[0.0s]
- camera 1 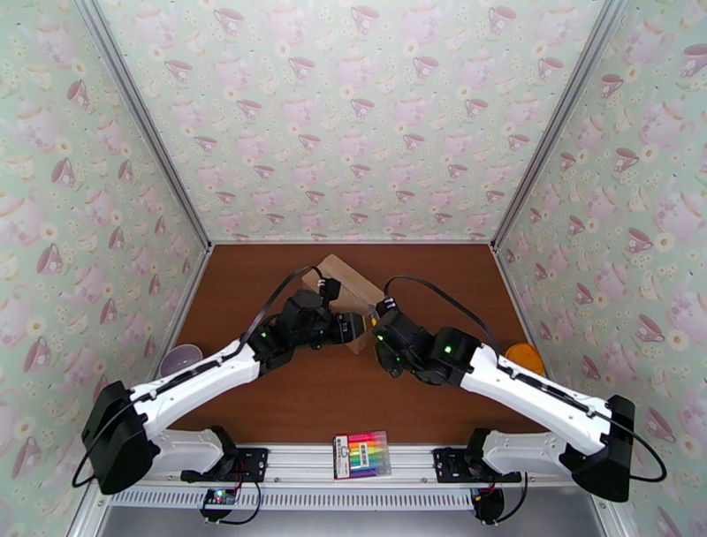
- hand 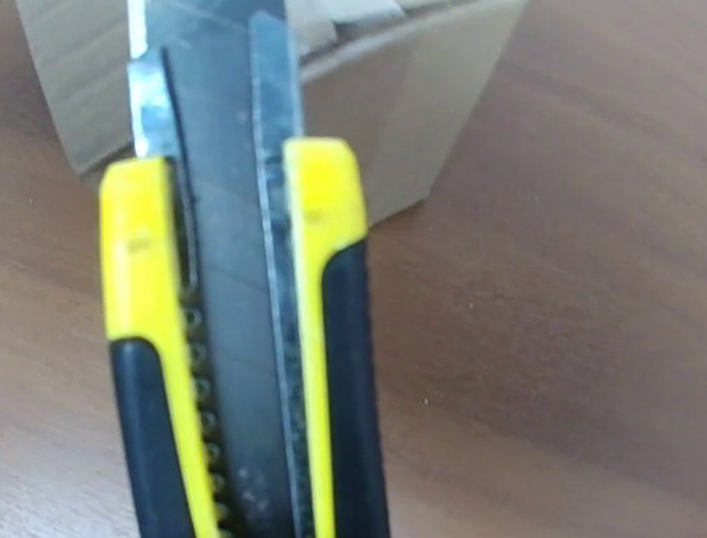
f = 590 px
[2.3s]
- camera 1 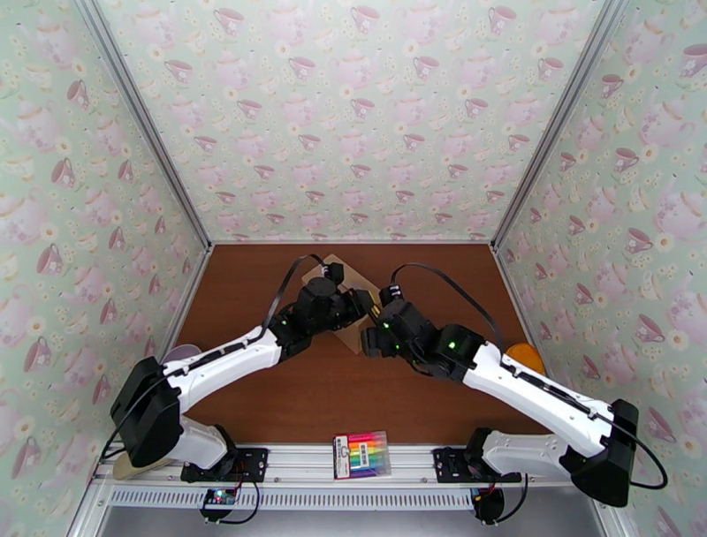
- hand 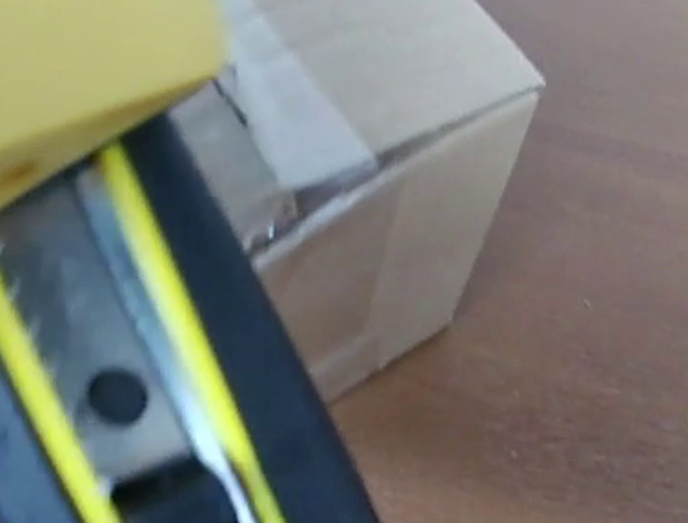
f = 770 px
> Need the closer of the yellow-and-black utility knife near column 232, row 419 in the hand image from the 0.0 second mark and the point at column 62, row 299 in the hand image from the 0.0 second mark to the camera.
The yellow-and-black utility knife near column 232, row 419 in the hand image from the 0.0 second mark, I think.
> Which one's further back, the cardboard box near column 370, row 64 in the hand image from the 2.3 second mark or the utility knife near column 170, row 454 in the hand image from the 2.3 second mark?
The cardboard box lies farther out.
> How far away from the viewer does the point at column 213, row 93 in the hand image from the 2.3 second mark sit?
It's 15.0 centimeters away.
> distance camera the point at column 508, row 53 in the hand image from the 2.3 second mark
Looks like 16.3 centimeters.
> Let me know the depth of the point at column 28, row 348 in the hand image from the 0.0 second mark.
Depth: 25.8 centimeters.
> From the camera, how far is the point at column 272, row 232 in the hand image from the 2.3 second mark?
It's 14.1 centimeters away.
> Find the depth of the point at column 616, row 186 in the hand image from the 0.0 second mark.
It's 31.1 centimeters away.
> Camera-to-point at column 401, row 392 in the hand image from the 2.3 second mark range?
That's 29.7 centimeters.
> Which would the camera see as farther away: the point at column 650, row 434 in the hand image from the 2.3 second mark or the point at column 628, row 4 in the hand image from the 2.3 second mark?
The point at column 628, row 4 in the hand image from the 2.3 second mark sits farther back.
